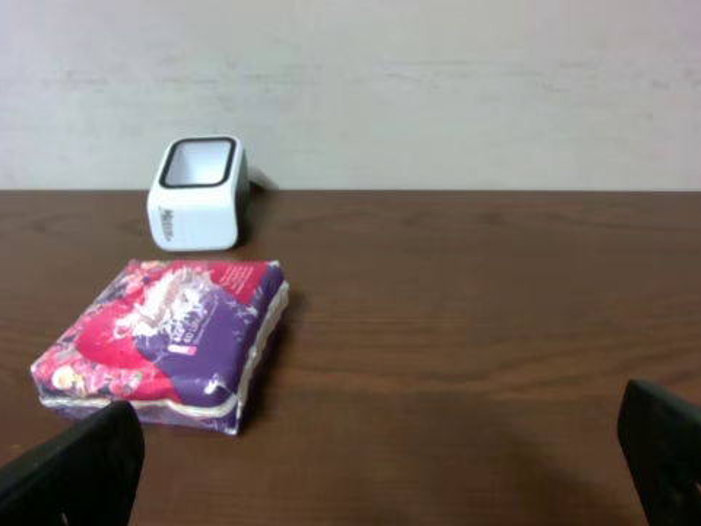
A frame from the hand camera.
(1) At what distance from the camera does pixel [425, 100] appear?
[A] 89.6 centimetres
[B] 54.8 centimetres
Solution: [B]
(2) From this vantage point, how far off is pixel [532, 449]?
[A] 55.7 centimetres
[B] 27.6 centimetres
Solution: [B]
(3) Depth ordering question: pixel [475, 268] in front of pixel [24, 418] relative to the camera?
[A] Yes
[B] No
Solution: [B]
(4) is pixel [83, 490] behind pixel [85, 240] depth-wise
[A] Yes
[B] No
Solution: [B]
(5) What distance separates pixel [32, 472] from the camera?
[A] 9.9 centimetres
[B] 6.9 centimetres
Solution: [B]
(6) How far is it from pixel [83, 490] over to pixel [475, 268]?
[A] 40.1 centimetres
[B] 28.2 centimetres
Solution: [A]
